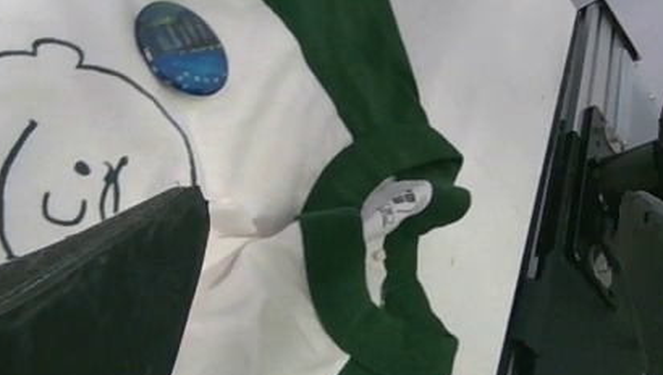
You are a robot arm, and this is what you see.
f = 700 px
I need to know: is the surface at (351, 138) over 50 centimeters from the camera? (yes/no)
No
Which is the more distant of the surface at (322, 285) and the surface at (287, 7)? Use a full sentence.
Of the two, the surface at (322, 285) and the surface at (287, 7), the farther is the surface at (287, 7).
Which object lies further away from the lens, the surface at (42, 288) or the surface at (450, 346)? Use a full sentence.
When the surface at (42, 288) and the surface at (450, 346) are compared by camera distance, the farther is the surface at (450, 346).
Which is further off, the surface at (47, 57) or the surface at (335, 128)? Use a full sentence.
Ranking the surface at (47, 57) and the surface at (335, 128) by depth, the farther comes out as the surface at (335, 128).
